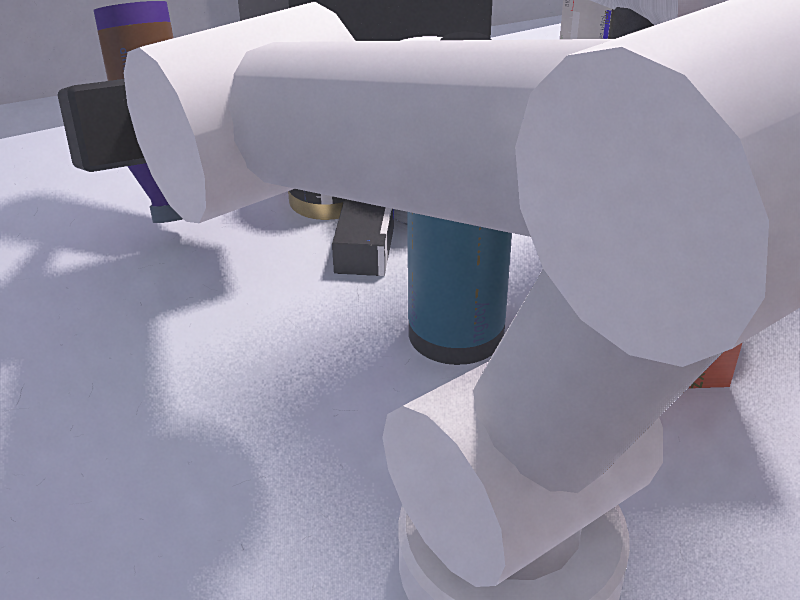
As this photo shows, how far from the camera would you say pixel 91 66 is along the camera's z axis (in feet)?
9.497

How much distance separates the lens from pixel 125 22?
67.6 centimetres

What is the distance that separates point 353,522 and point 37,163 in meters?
0.511

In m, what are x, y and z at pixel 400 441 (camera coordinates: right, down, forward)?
(0.000, 0.066, 0.437)

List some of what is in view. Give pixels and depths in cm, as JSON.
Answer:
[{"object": "box", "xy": [362, 239], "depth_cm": 69.6}]

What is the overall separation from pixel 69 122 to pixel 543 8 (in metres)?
2.985

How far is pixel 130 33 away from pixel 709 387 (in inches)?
18.76

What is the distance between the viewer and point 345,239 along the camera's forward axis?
69.6 cm

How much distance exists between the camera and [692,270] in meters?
0.241

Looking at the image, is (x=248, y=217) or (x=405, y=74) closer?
(x=405, y=74)

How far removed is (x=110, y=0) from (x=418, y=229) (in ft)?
8.342

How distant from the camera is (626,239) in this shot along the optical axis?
258 mm

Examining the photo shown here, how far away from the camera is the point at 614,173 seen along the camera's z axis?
252 mm

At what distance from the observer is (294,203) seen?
30.54 inches

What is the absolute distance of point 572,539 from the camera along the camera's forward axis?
452 mm

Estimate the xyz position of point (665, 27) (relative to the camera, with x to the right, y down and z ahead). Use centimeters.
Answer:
(7.2, -7.4, 25.1)

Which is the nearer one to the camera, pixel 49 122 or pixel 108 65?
pixel 108 65

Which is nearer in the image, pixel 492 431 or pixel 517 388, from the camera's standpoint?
pixel 517 388
